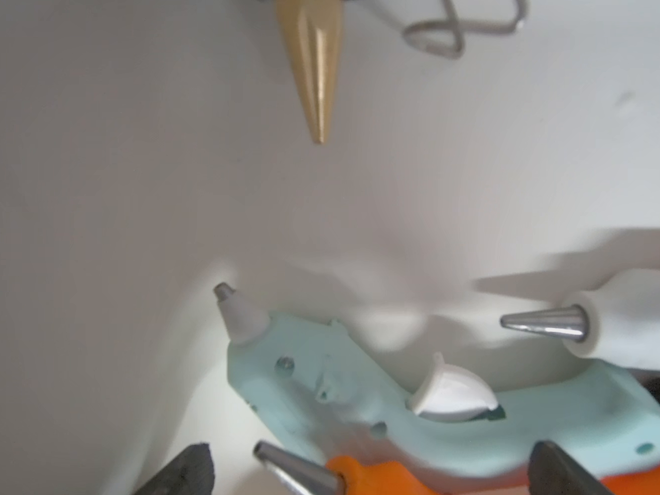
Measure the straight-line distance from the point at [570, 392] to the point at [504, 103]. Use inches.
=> It comes to 3.8 inches.
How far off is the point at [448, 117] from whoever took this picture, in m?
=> Close to 0.089 metres.
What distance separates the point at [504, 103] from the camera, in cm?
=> I'd estimate 8.6 centimetres.
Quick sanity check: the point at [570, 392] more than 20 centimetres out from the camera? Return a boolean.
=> False
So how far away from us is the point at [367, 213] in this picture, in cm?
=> About 10.3 centimetres.
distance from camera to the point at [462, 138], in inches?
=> 3.6 inches.
